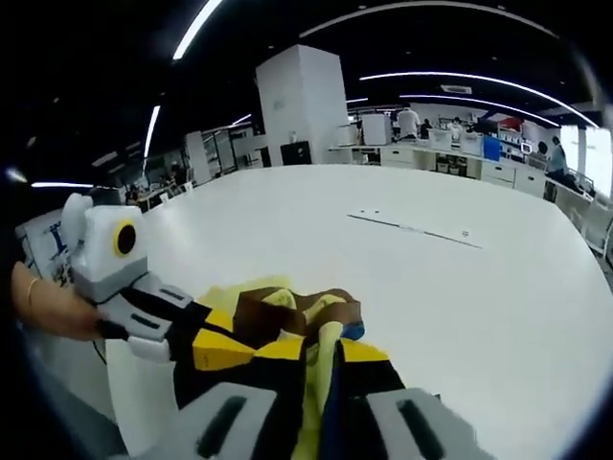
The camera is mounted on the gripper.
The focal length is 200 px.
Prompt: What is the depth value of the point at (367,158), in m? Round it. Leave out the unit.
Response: 3.5

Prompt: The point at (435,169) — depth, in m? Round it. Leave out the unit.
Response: 3.7

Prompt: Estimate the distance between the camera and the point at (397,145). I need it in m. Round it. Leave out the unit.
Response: 2.0

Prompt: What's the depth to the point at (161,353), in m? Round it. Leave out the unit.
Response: 0.1

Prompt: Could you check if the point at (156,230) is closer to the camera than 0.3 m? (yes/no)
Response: No

